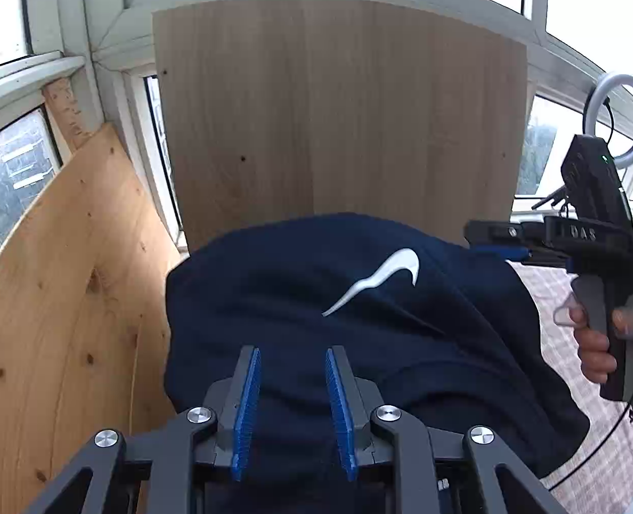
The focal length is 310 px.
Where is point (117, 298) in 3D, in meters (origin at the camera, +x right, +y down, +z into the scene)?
(-0.183, 0.037, 0.245)

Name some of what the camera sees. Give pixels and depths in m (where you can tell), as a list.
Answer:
- yellower pine board (43, 334): 0.140 m
- navy sweatshirt (348, 324)
- ring light (618, 116)
- pale wooden board (338, 106): 0.360 m

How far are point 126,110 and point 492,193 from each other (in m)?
0.586

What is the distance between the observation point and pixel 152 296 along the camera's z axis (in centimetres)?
32.1

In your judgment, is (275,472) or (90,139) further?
(90,139)

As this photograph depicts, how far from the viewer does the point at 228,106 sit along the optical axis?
33.2 centimetres

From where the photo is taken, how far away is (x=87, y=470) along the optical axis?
43mm

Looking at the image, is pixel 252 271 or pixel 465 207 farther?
pixel 465 207

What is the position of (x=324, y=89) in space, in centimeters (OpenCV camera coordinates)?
(1.3, -20.7, 34.6)

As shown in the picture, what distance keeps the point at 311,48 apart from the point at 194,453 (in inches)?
15.62

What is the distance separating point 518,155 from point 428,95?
0.224 m

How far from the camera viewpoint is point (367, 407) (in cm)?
7.9

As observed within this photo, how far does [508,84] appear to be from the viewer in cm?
39.7

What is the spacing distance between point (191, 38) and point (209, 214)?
23.3cm

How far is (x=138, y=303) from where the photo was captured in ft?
0.936

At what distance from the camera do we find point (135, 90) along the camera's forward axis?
0.321 meters

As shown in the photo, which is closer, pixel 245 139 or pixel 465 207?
pixel 245 139

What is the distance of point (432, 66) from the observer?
358mm
